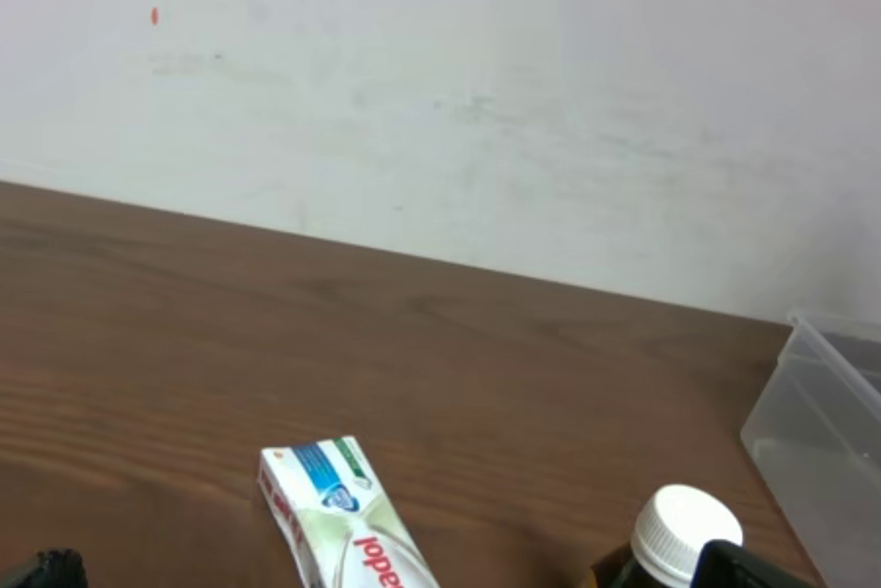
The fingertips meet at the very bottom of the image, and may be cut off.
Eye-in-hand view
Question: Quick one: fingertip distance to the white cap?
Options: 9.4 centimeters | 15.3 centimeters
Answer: 15.3 centimeters

